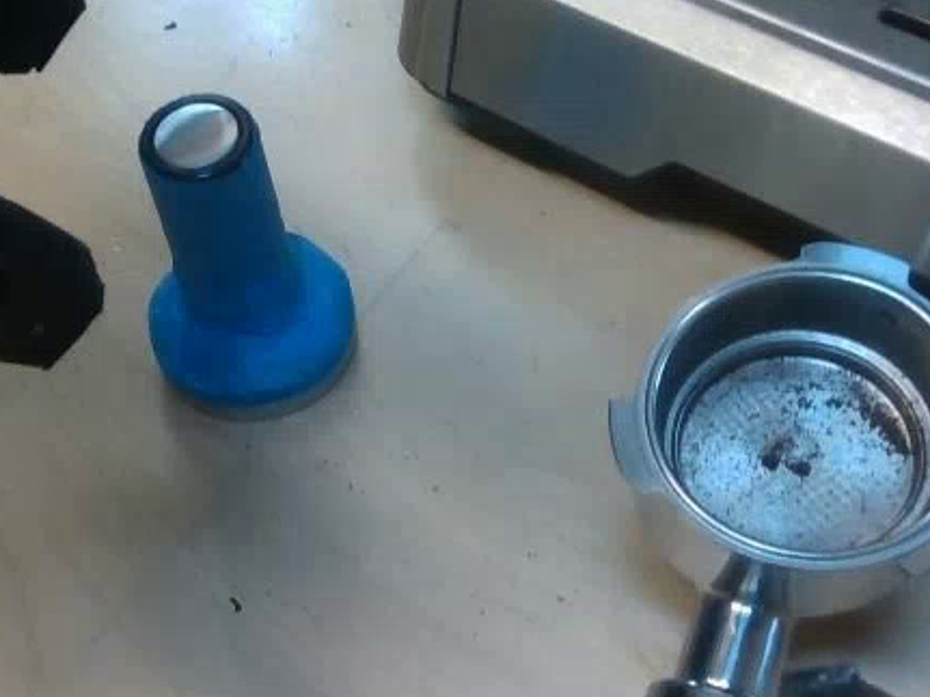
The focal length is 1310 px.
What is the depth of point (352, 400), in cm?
31.9
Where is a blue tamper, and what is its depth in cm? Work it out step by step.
Pixel: (251, 313)
Endpoints: (241, 104), (257, 412)
Size in pixels = sqrt((257 - 241)^2 + (412 - 104)^2) = 308 px
Physical size: about 7.3 cm
Distance = focal length * physical size / size in pixels = 1310 * 7.3 / 308 = 31.0 cm
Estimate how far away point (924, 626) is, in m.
0.277
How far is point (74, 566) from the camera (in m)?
0.304
